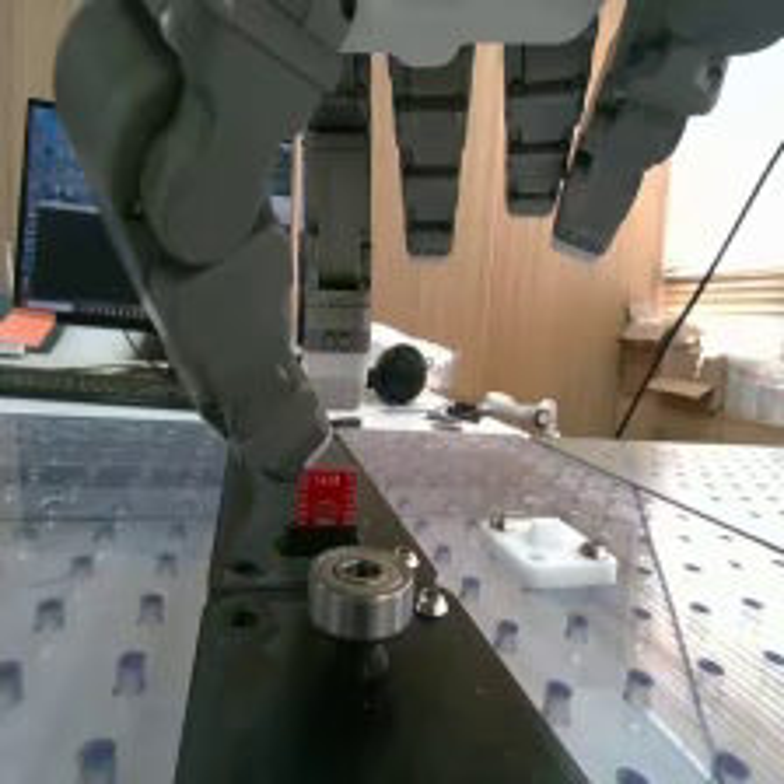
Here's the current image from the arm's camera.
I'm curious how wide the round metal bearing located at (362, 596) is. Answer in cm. 2.2
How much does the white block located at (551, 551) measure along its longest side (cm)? 4.3
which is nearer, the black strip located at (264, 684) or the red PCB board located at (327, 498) black strip
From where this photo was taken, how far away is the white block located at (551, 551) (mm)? 177
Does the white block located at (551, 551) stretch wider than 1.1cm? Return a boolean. True
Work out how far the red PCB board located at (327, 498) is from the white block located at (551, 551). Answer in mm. 84
